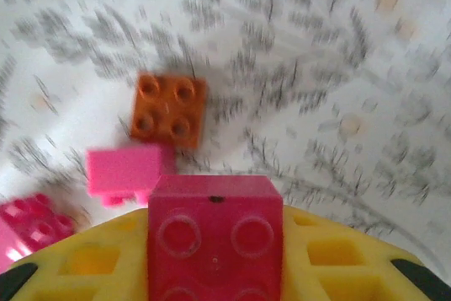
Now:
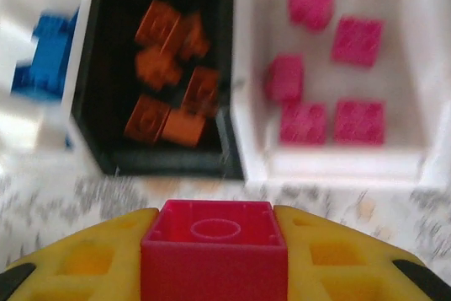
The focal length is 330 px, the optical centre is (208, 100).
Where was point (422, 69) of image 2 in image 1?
out of view
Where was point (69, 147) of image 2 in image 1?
out of view
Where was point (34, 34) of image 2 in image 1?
out of view
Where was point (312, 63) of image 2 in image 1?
out of view
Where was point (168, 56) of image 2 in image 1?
out of view
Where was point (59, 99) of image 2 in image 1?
out of view
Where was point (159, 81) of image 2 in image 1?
out of view
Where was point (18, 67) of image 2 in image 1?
out of view
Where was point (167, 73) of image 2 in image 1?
out of view
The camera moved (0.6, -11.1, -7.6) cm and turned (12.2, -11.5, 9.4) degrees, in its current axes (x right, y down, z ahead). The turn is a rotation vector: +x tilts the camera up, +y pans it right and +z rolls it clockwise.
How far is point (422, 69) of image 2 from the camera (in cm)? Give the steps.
In image 1: out of view, so can't triangulate
Estimated depth ≈ 19.5 cm
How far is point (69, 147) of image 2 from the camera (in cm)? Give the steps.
In image 1: out of view, so can't triangulate
Estimated depth ≈ 30.4 cm
